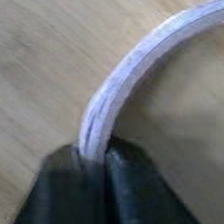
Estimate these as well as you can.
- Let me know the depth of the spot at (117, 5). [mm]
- 111 mm.
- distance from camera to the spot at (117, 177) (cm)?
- That's 7.7 cm.
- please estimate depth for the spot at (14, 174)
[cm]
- About 10.8 cm.
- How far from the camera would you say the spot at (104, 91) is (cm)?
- It's about 9.3 cm away.
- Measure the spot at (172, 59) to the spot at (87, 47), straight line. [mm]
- Estimated: 23 mm.
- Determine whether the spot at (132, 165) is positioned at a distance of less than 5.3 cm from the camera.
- No
